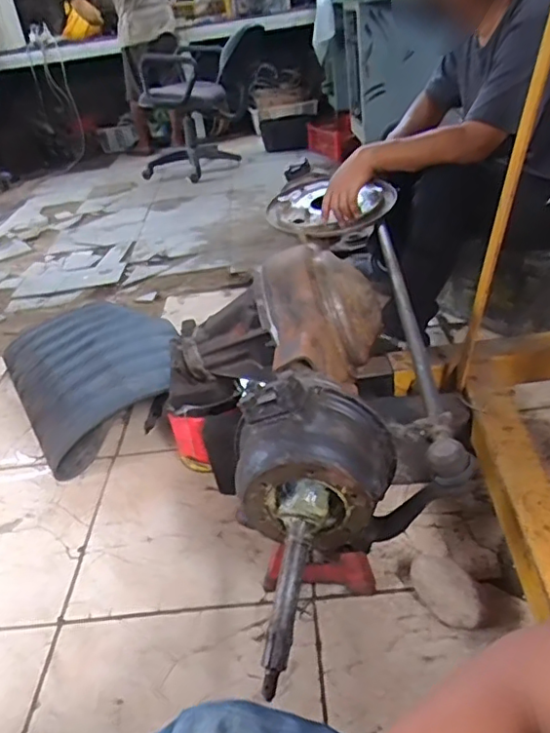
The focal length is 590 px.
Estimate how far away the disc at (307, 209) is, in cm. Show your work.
Edge pixels: (266, 208), (390, 210)
Actual size ≈ 30.3 cm
Apparent size = √((390 - 266)² + (210 - 208)²) = 124 px
Depth = focal length × actual size / apparent size = 590 × 30.3 / 124 = 144.2 cm
